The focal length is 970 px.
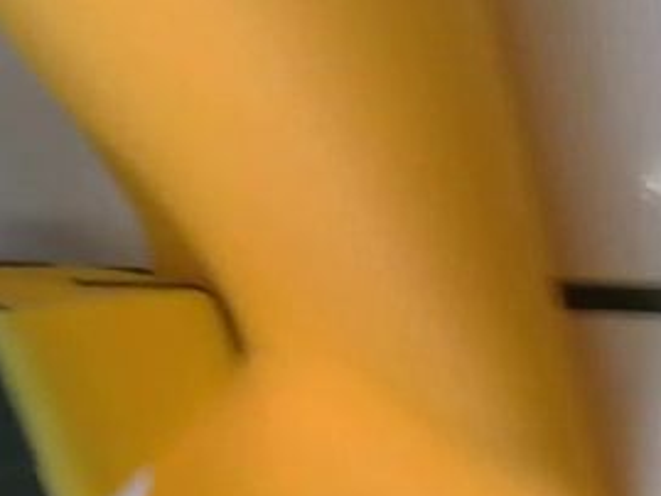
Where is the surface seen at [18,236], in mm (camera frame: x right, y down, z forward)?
(-65, -2, 204)

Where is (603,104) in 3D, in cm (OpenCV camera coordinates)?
(3.3, -1.7, 11.6)

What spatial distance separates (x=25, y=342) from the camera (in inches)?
5.25

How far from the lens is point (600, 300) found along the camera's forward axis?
0.389 feet

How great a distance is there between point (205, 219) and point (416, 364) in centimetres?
3.9

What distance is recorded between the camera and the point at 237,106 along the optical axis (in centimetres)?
12.6

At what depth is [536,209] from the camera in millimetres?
123

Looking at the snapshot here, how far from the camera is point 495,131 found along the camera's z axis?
121 mm

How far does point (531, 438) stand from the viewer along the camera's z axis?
12.3cm

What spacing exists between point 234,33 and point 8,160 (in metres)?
0.100

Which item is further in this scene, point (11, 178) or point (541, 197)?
point (11, 178)

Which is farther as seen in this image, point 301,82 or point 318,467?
point 318,467

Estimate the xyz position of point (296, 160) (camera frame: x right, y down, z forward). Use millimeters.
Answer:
(-4, -11, 125)

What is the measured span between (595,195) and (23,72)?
0.125m

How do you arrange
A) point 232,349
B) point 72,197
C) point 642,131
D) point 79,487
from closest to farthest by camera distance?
1. point 642,131
2. point 79,487
3. point 232,349
4. point 72,197

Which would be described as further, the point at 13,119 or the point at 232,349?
the point at 13,119

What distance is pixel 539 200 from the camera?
0.403 ft

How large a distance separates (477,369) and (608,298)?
0.019 meters

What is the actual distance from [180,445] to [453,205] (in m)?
0.074

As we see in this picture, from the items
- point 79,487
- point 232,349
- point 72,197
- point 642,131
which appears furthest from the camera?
point 72,197

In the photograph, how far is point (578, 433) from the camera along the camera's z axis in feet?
0.399

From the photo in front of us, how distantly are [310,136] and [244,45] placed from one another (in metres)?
0.014

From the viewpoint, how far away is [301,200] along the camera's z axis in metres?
0.128
